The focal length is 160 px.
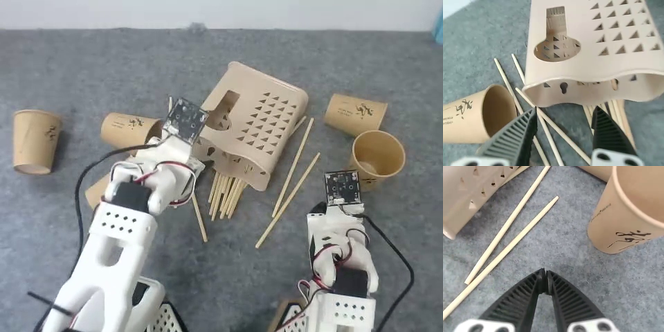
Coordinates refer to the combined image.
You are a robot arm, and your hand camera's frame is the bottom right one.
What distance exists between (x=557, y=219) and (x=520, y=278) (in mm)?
77

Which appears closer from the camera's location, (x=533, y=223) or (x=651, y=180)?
(x=651, y=180)

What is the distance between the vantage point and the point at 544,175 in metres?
0.196

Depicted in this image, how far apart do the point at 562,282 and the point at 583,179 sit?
0.484 ft

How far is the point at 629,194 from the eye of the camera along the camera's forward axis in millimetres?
151

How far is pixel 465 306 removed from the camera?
142 millimetres

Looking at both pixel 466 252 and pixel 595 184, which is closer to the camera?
pixel 466 252

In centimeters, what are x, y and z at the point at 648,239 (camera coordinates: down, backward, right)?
(-0.6, -12.1, 7.4)

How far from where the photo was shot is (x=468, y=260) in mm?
154

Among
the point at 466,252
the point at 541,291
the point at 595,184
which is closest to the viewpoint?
the point at 541,291

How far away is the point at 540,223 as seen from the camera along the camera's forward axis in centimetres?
17.7

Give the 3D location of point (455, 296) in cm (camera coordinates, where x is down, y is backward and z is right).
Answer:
(4.5, -14.3, -8.7)

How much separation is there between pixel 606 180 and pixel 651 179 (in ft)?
0.216

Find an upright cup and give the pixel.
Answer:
[629, 211]

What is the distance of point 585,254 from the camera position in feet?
0.566

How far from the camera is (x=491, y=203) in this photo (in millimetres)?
177

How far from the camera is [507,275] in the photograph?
0.509ft

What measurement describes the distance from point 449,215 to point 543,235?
8.8 centimetres
